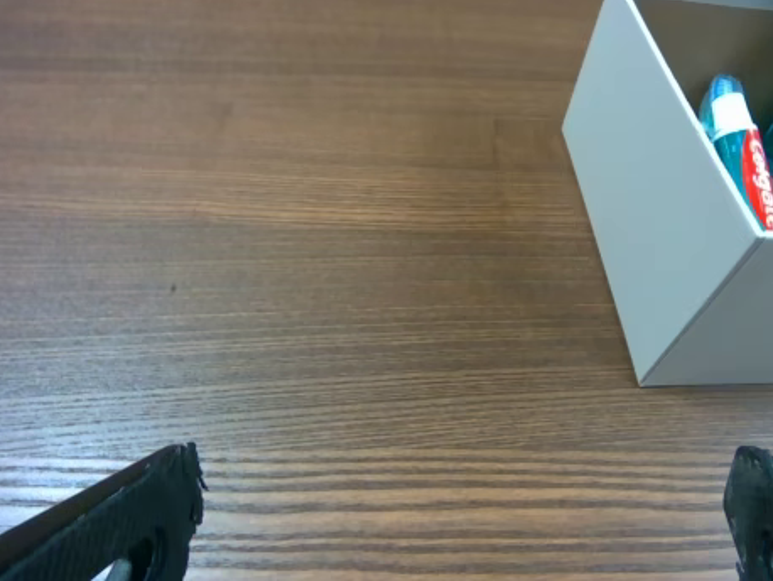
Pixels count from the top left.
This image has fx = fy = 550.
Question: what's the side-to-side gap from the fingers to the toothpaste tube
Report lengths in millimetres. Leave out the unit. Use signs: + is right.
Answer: +133

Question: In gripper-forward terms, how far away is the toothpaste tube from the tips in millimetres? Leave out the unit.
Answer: 212

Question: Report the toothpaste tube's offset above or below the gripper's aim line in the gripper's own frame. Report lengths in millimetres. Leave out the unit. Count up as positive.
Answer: +19

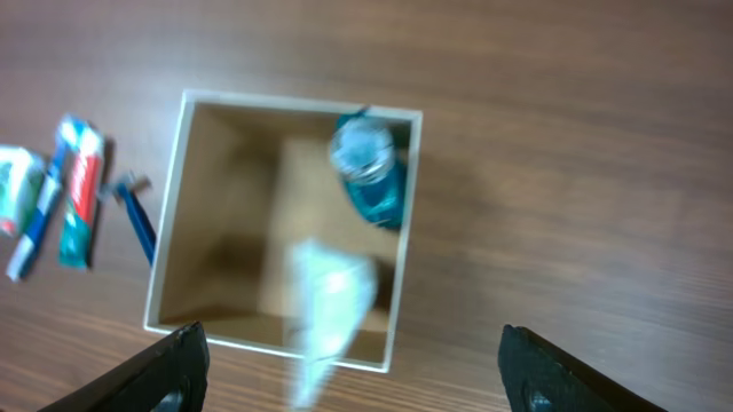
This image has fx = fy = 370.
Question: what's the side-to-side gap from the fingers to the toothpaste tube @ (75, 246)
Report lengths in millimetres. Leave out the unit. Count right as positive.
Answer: -305

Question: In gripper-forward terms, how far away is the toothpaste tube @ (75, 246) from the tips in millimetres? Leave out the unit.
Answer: 259

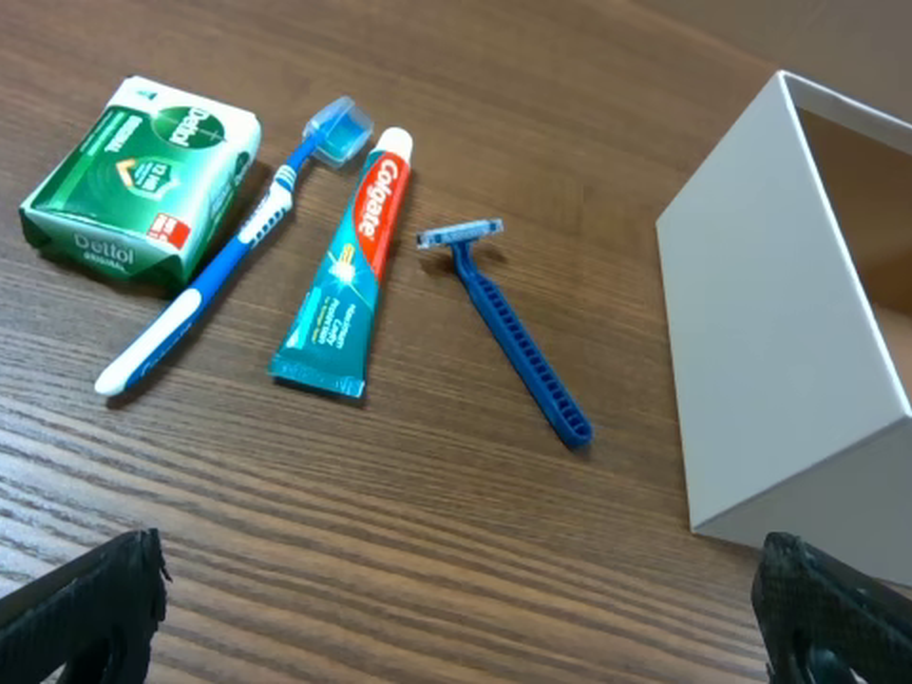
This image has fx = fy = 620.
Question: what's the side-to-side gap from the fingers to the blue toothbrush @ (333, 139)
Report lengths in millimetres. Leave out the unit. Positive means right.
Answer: -62

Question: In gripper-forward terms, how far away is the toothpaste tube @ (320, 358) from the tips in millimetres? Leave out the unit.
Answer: 131

